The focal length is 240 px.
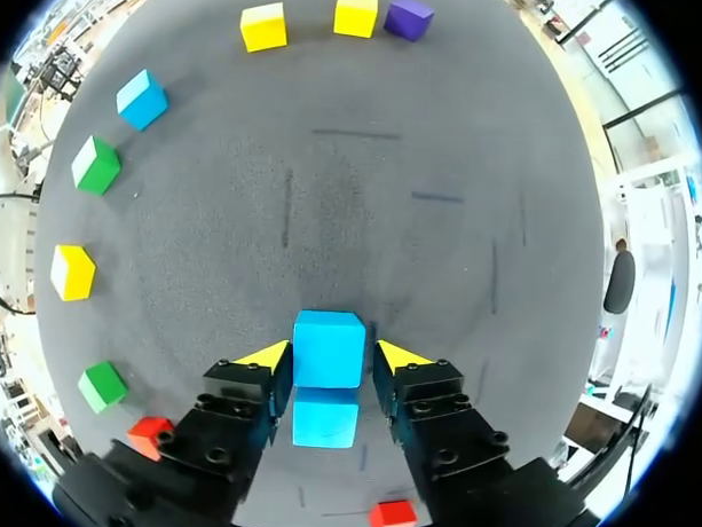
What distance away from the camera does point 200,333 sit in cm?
11.5

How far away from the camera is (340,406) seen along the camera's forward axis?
0.094 m

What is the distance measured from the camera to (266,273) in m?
0.120

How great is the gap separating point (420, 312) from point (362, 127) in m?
0.111

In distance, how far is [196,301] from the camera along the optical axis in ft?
0.378

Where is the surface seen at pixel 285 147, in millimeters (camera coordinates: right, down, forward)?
(-36, -65, 121)

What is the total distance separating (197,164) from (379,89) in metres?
0.124

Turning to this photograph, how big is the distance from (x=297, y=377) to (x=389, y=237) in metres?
0.083

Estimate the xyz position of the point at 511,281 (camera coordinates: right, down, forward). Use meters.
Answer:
(0.108, 0.013, 0.137)

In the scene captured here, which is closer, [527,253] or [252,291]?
[252,291]

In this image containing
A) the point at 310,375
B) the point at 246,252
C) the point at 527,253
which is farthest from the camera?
the point at 527,253

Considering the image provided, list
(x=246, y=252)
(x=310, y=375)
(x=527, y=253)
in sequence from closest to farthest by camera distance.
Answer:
(x=310, y=375)
(x=246, y=252)
(x=527, y=253)

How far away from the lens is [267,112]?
0.120 m

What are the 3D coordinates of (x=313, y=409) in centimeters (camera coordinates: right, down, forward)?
(-1.6, 6.5, 9.3)

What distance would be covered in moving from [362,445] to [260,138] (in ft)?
0.659

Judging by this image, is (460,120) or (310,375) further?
(460,120)

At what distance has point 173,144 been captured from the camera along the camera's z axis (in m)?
0.112

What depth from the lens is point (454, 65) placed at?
0.135 metres

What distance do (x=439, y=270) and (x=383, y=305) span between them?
0.123ft

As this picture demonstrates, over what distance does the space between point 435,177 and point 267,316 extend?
124 millimetres

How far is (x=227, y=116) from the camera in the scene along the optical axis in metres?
0.116

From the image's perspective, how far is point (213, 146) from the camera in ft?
0.380

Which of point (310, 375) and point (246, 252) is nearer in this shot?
point (310, 375)
